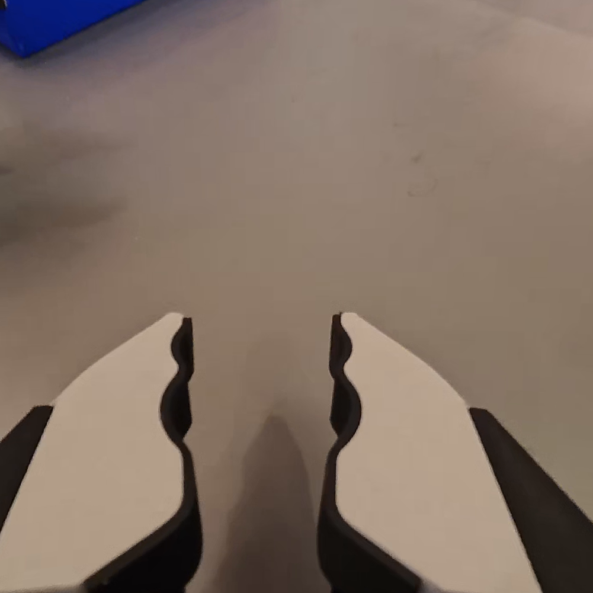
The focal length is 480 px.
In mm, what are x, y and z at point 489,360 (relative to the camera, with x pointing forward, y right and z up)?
(197, 77, -28)

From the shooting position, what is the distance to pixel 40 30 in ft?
1.221

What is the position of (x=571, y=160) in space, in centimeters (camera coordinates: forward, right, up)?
(27.3, 14.3, 6.8)

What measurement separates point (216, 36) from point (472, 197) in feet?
0.790

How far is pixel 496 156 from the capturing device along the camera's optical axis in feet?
0.913

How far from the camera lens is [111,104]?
33.1 centimetres

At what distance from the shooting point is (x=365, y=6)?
1.303 feet

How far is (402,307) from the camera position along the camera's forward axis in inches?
8.49

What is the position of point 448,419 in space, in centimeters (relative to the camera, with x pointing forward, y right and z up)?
(9.0, 2.8, -2.4)

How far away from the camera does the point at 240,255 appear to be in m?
0.240

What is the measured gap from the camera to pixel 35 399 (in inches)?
7.52

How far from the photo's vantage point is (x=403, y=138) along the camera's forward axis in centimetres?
29.3

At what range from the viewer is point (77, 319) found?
21.8cm
